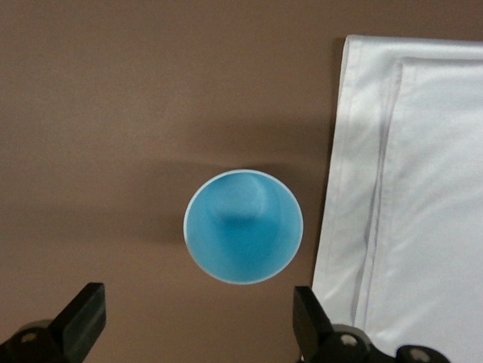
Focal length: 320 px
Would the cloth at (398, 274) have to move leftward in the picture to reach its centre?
yes
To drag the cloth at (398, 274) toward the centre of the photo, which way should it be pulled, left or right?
left
